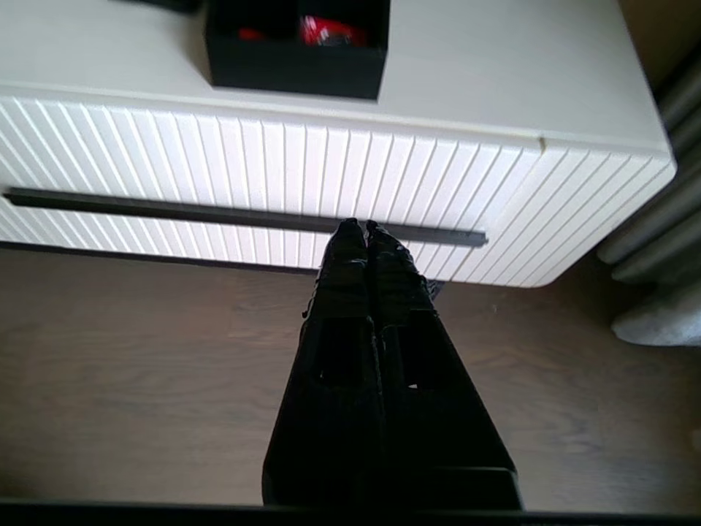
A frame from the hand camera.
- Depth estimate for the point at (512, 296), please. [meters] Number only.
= 0.873
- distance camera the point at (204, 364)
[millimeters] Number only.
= 754
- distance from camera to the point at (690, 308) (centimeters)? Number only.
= 73.0
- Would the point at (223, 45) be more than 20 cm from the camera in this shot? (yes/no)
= Yes.
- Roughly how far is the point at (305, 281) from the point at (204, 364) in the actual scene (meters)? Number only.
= 0.224
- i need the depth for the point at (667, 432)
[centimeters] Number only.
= 78.3
